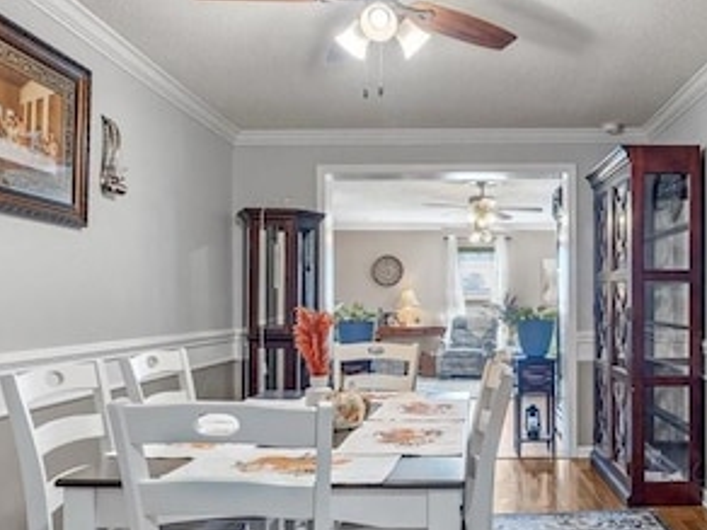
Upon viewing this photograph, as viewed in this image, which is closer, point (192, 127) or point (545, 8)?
point (545, 8)

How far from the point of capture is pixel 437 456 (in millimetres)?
1750

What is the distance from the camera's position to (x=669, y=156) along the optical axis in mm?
3681

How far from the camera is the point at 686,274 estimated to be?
3.63 m

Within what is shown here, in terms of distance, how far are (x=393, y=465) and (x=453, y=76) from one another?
2741 mm

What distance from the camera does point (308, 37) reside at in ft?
11.3

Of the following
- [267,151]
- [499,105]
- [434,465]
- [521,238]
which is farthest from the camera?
[521,238]

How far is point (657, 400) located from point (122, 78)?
3.40 m

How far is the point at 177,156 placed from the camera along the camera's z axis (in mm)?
4512

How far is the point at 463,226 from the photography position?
1126cm

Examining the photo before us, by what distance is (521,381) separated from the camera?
16.5 ft

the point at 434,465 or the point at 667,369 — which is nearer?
the point at 434,465

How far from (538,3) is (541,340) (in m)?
2.93

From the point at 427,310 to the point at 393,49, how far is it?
27.3ft

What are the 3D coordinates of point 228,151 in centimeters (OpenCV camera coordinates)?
(-86, -82, 539)

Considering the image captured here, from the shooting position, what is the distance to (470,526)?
1851 millimetres

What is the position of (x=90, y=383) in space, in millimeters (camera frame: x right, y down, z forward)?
(-771, 368, 2273)

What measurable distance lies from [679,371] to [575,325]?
1.31 m

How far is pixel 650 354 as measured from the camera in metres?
3.81

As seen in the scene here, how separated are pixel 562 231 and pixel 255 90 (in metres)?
2.42

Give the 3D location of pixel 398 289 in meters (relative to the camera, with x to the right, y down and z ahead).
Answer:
(0.83, 0.42, 11.61)

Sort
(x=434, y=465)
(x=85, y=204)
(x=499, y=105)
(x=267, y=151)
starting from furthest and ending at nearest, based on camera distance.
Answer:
(x=267, y=151) > (x=499, y=105) > (x=85, y=204) > (x=434, y=465)
